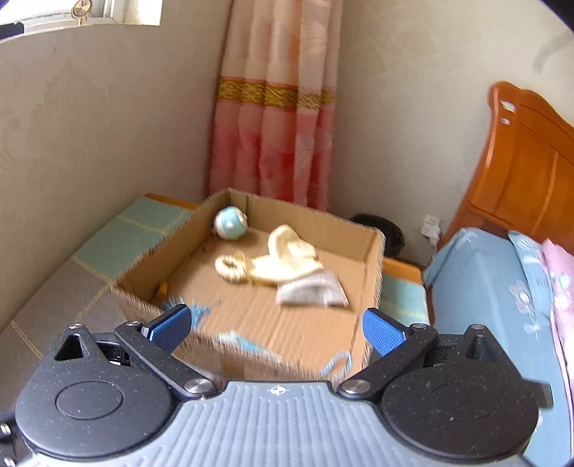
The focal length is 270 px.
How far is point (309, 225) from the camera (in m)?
0.406
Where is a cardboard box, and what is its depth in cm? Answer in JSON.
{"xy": [305, 336], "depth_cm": 29.1}
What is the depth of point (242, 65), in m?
0.597
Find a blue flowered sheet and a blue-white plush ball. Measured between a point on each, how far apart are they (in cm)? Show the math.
Blue flowered sheet: at (477, 279), depth: about 66.0 cm
Blue-white plush ball: at (230, 222), depth: about 38.0 cm
Offset across the image: about 70.2 cm
Depth offset = 66.0 - 38.0 = 28.0 cm
Distance = sqrt(offset across the image^2 + depth offset^2) = sqrt(70.2^2 + 28.0^2) = 75.6 cm
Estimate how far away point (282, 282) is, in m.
0.337
